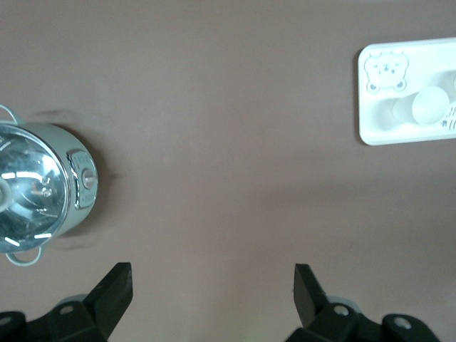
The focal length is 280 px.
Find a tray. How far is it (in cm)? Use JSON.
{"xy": [370, 117], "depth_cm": 63.5}
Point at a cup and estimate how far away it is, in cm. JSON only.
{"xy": [427, 107], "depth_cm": 57.2}
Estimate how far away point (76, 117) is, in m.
0.614
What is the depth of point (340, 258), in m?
0.683
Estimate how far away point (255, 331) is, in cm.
70.2
